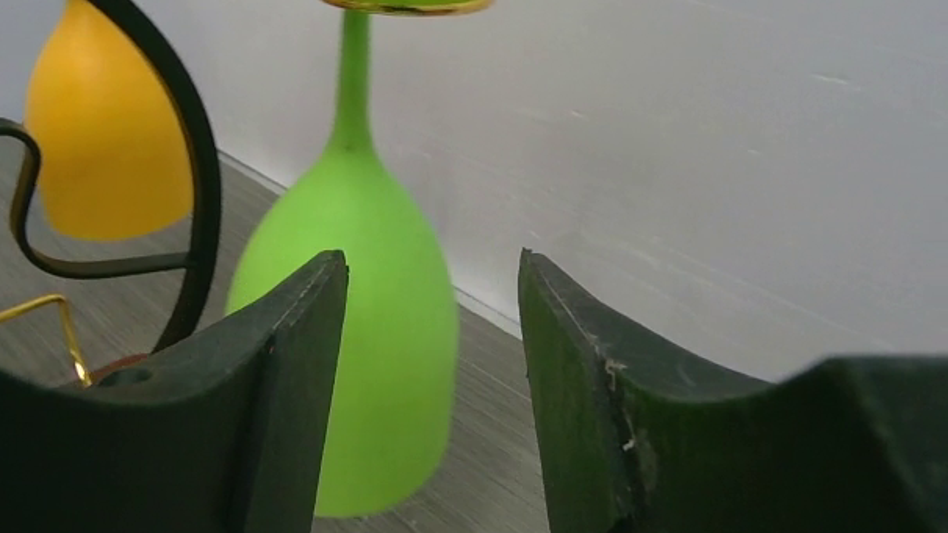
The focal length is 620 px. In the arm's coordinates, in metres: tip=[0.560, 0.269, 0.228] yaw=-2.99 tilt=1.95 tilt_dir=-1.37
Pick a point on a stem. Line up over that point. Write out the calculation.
Stem: at (351, 128)
Spot straight below the gripper: below the image
Gap right in the image ≈ -0.025 m
Gap up in the image ≈ 0.038 m
Image right, in the arm's axes = (cos(yaw), sin(yaw)) = (cos(-2.99), sin(-2.99)) = (-0.989, -0.151)
Image up, in the arm's axes = (-sin(yaw), cos(yaw)) = (0.151, -0.989)
Move = gap right * image right + gap up * image up = -0.025 * (-0.989, -0.151) + 0.038 * (0.151, -0.989) = (0.030, -0.034) m
New position = tip + move = (0.560, 0.269) + (0.030, -0.034) = (0.590, 0.235) m
Length of the move = sqrt(0.030^2 + (-0.034)^2) = 0.045 m
Lined up before moving (within 0.02 m)? 0.045 >= 0.02, so no
